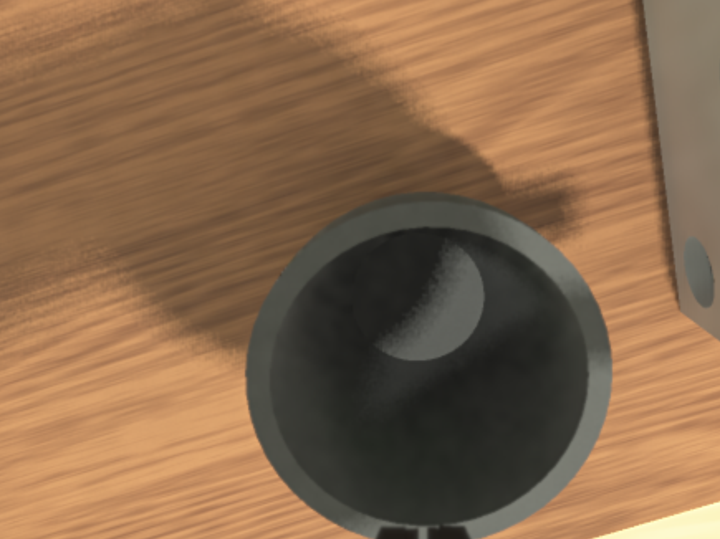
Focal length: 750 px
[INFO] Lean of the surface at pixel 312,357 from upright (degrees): 12°
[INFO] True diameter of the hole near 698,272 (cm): 1.8 cm
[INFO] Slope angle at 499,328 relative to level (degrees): 68°
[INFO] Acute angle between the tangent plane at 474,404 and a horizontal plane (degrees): 75°
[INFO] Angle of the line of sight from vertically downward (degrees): 13°
